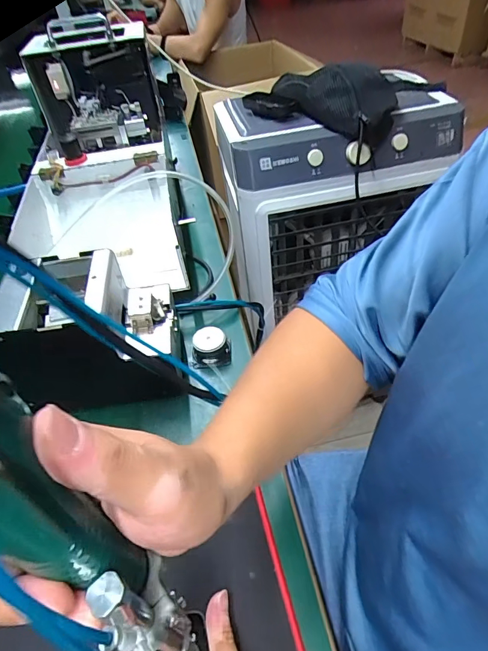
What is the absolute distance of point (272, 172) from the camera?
681 millimetres

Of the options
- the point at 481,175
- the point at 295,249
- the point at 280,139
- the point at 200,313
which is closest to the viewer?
the point at 481,175

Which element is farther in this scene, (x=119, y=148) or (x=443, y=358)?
(x=119, y=148)

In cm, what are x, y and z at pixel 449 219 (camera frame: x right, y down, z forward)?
(14.0, -7.2, 28.0)

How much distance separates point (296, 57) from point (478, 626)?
52.92 inches

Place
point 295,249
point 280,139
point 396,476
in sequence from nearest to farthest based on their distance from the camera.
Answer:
1. point 396,476
2. point 280,139
3. point 295,249

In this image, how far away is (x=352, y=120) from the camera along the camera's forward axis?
65.7 centimetres

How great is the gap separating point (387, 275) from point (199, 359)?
28.0 centimetres

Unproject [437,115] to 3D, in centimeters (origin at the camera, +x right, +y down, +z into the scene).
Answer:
(32.3, -35.0, 68.8)

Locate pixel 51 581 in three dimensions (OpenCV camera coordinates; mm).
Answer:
(-78, 104, 167)

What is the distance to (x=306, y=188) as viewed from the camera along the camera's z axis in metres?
0.707

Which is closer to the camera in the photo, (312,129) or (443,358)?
(443,358)

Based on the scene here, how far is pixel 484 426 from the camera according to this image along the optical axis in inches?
9.01

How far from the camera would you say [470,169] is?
269 mm

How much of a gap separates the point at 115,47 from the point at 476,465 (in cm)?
72.4

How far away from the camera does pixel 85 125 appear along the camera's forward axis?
62.4cm

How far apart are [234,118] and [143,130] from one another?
0.194 metres

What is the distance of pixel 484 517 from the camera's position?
0.742 ft

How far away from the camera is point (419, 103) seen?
0.729 meters

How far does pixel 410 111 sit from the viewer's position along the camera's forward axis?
2.312ft

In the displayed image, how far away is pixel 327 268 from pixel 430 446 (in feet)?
1.971

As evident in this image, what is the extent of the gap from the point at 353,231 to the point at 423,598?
0.619 m

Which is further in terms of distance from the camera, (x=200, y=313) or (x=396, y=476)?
(x=200, y=313)
